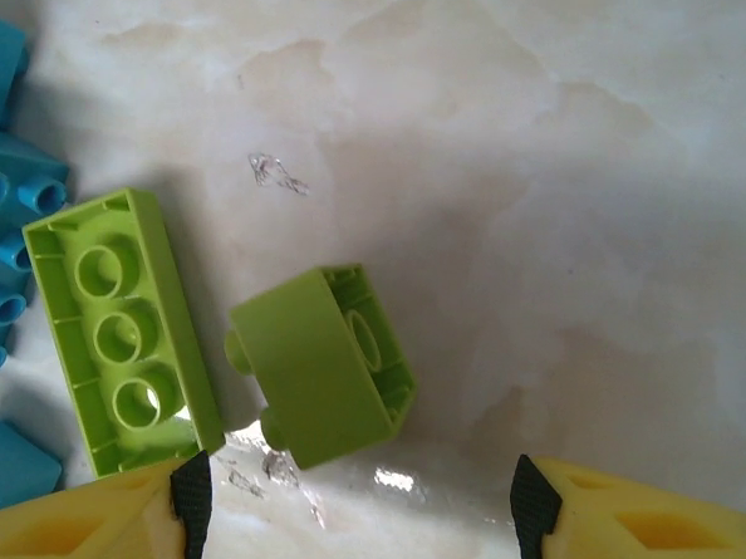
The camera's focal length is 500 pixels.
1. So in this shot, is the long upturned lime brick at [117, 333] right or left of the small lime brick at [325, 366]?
Left
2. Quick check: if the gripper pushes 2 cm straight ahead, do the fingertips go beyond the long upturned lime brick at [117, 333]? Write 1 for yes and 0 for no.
0
